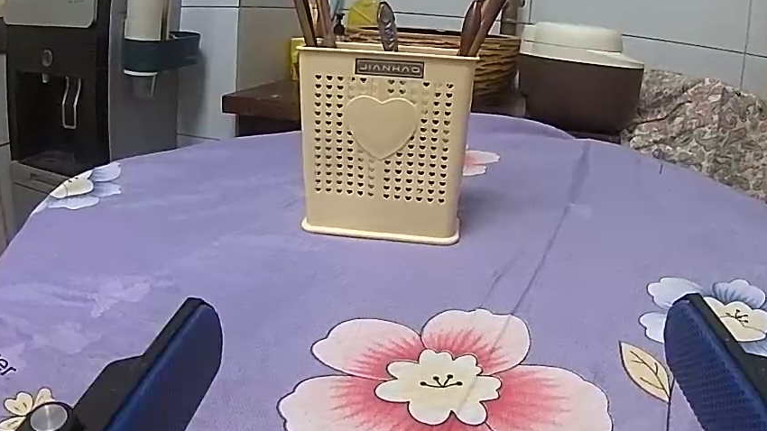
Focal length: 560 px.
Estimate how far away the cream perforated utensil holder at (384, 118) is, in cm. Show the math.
True size ≈ 13.0 cm
Opposite edges: (302, 135), (465, 149)
Size in the image = √((465 - 302)² + (149 - 135)²) = 164 px
Distance from the camera = focal length · true size / size in the image = 560 · 13.0 / 164 = 44.4 cm
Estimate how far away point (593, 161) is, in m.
0.718
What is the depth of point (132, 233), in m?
0.405
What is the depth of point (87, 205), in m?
0.447
